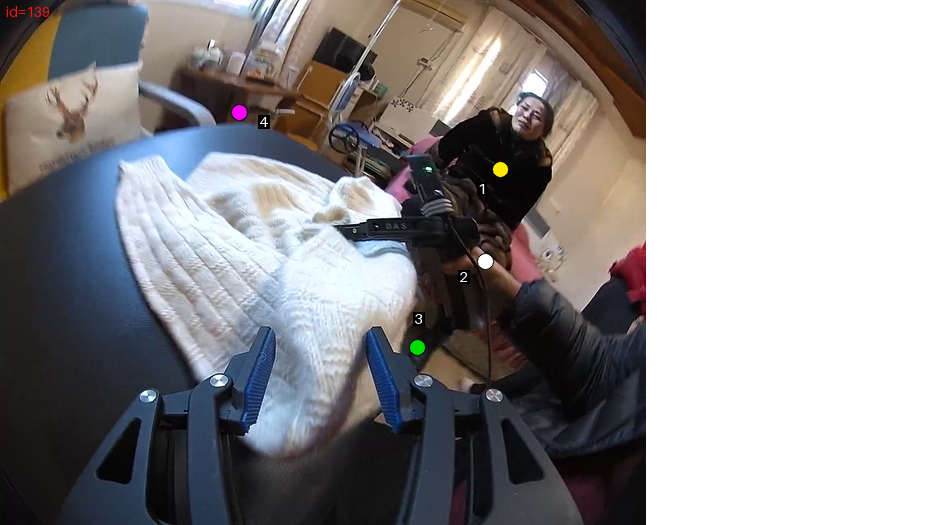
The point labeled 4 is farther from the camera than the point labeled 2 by 63.4 centimetres.
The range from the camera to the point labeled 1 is 69.7 centimetres.
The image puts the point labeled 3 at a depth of 95.6 centimetres.
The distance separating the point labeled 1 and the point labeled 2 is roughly 81.0 centimetres.
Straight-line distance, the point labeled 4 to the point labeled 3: 123.1 centimetres.
